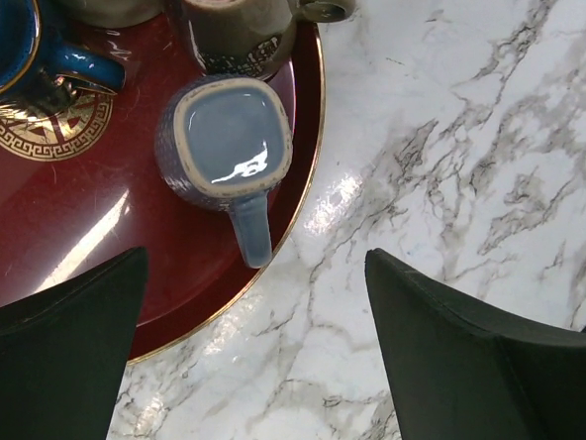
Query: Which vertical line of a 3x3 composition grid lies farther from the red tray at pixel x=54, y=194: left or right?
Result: right
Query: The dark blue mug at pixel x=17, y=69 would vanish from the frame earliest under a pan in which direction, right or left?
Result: right
